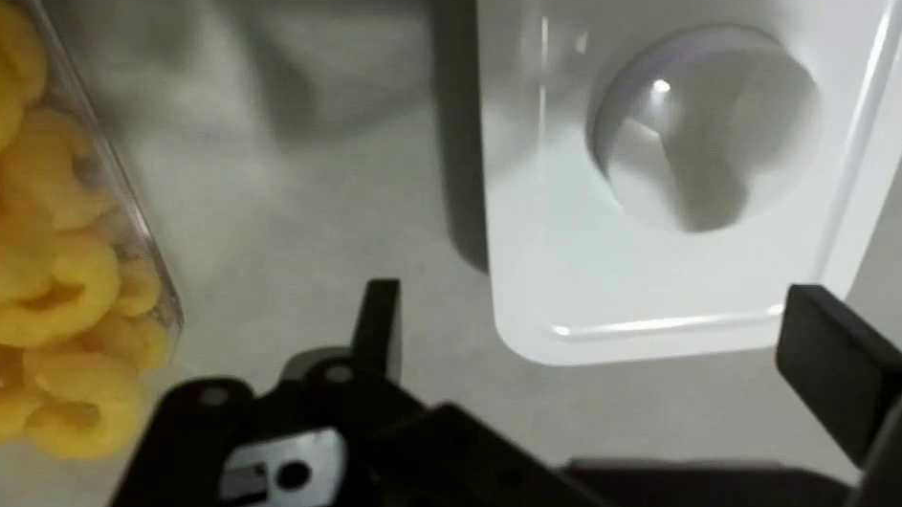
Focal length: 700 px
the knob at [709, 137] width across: 5.0 cm
